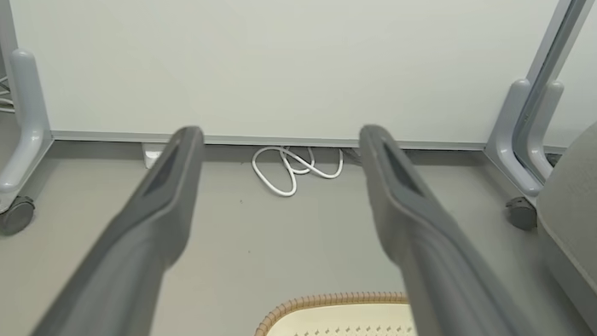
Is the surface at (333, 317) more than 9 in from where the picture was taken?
Yes.

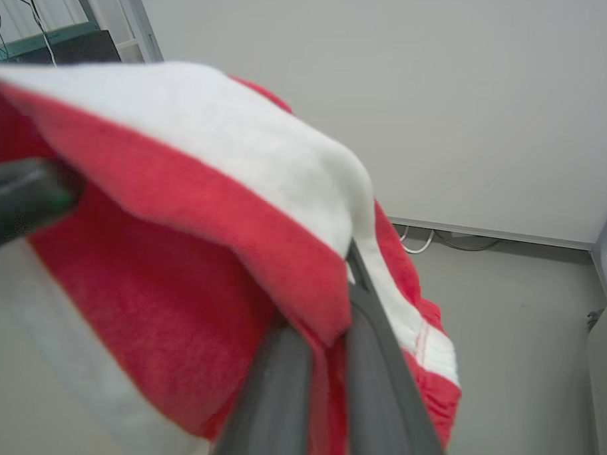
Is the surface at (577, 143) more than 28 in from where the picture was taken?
No.

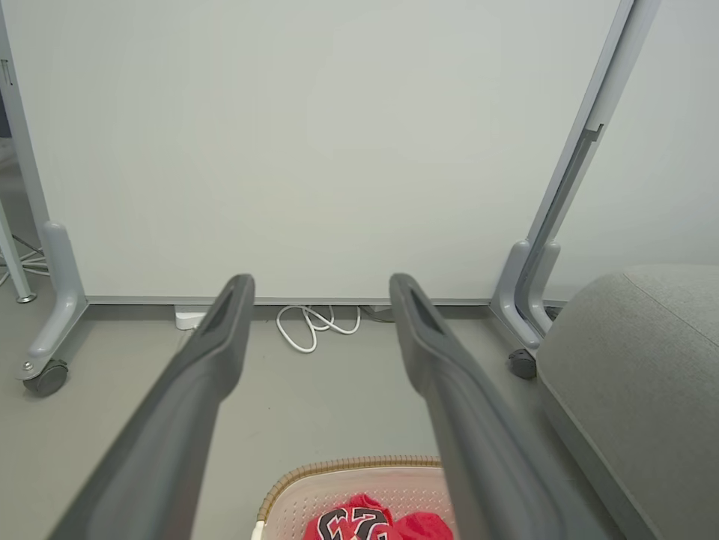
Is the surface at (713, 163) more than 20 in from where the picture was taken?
Yes.

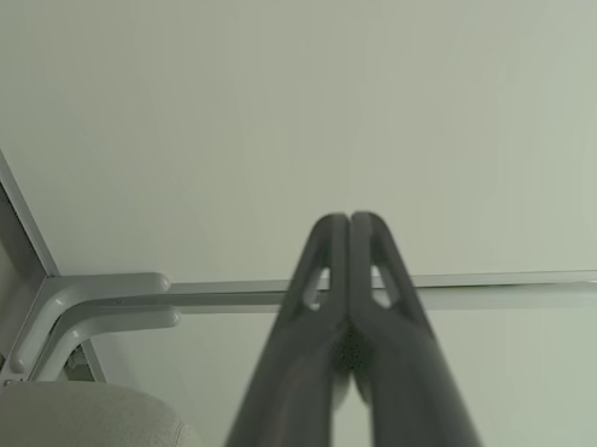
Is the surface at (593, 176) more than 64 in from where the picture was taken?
No.

